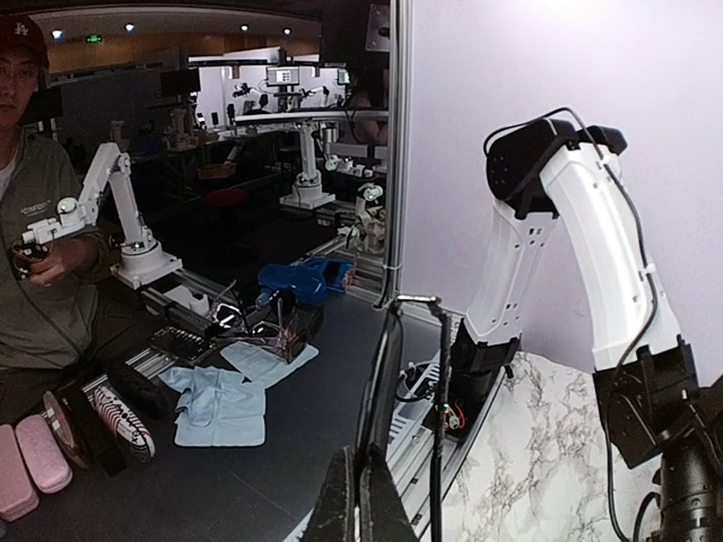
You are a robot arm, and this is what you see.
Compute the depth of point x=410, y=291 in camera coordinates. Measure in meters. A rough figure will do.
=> 0.84 m
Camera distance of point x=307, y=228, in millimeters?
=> 1357 mm
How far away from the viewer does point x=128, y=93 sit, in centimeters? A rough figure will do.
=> 261 cm
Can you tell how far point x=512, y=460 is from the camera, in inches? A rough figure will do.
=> 18 in
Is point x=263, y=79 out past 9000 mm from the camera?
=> no
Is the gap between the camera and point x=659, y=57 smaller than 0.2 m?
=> no
